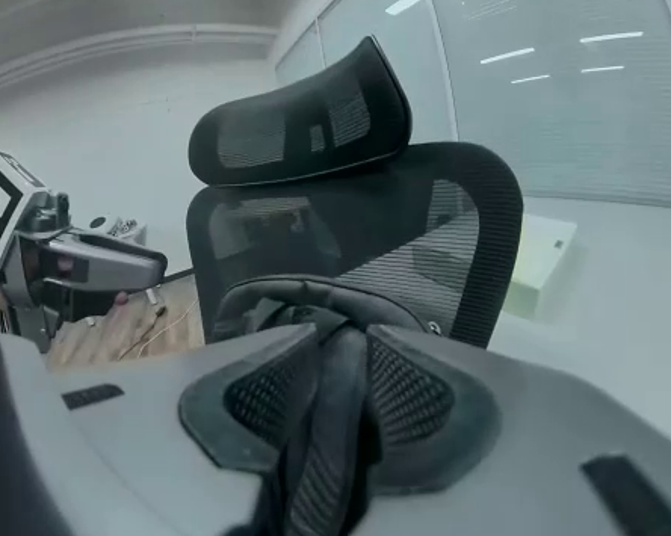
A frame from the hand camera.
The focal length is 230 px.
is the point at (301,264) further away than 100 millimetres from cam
yes
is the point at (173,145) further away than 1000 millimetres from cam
yes
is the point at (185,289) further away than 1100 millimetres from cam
yes
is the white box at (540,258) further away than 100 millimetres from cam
yes
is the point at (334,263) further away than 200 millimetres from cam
yes
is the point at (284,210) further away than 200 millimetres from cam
yes
